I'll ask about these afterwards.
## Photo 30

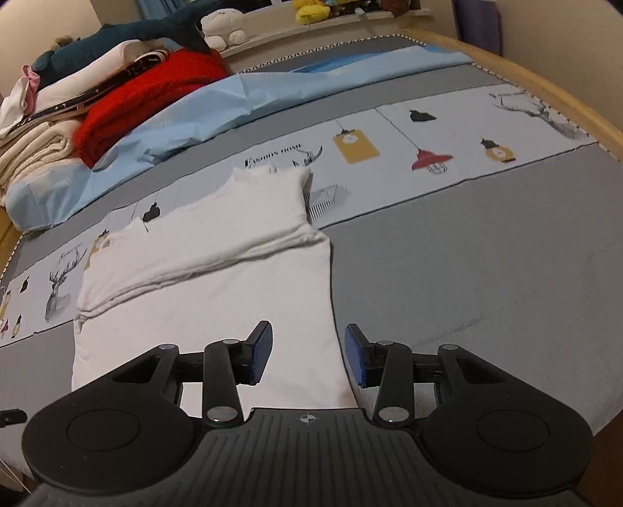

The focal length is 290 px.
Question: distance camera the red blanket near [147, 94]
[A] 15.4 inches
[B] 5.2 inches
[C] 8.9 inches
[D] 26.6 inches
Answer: [D] 26.6 inches

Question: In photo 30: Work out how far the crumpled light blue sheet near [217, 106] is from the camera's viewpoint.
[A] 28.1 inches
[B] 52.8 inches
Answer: [A] 28.1 inches

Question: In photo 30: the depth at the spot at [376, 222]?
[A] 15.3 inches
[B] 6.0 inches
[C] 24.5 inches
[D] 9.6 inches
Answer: [A] 15.3 inches

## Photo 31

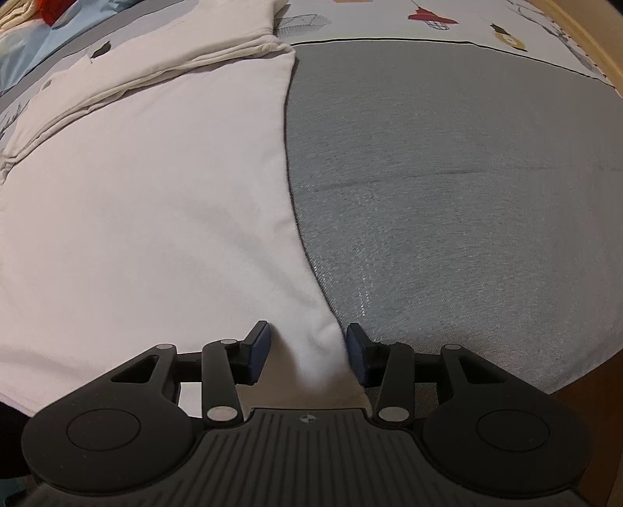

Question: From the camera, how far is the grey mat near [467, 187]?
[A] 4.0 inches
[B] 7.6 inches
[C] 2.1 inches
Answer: [B] 7.6 inches

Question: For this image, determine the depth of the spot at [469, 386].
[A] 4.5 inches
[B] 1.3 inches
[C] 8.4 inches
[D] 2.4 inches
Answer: [D] 2.4 inches

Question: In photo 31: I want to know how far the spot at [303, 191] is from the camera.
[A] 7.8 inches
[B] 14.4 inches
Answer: [A] 7.8 inches

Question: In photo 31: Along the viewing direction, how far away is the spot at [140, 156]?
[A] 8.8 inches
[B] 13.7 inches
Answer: [A] 8.8 inches

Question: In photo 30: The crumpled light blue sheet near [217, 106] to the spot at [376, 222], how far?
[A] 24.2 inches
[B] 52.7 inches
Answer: [A] 24.2 inches

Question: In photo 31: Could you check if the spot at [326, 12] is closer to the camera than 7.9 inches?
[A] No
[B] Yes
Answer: [A] No

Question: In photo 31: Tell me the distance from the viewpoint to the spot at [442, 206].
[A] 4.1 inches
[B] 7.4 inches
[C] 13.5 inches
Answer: [B] 7.4 inches

